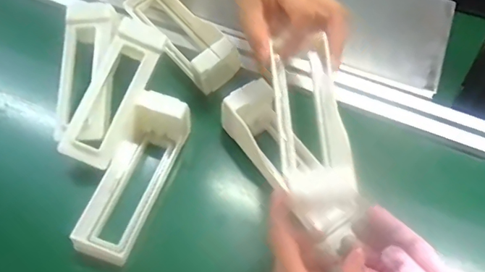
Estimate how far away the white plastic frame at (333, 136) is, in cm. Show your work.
Opposite edges: (304, 42), (336, 231)
Actual size ≈ 16.0 cm
Size in the image = √((336 − 304)² + (231 − 42)²) = 192 px
Focal length ≈ 490 px
Distance = focal length × actual size ÷ size in the image = 490 × 16.0 ÷ 192 = 40.8 cm
